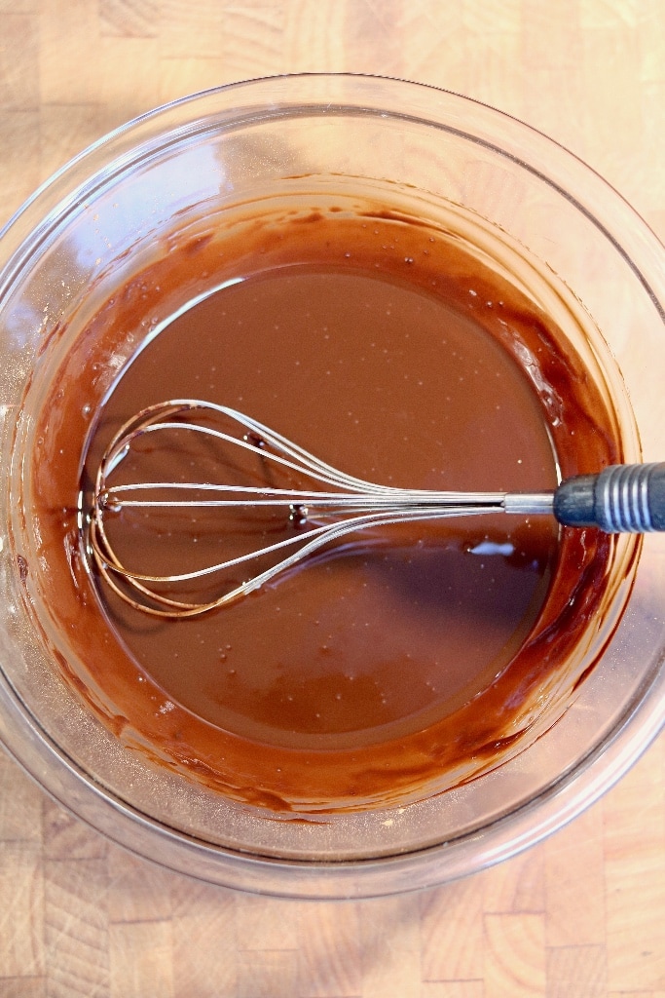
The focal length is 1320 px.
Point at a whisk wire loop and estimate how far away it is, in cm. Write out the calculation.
Location: (299, 503)
Edge pixels: (92, 511), (550, 495)
Size in pixels = sqrt((550 - 92)^2 + (511 - 495)^2) = 458 px
Real size: about 13.0 cm
Distance from the camera = focal length * real size / size in pixels = 1320 * 13.0 / 458 = 37.5 cm
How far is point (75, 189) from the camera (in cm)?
35.8
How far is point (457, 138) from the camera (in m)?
0.363
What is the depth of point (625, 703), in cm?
35.6
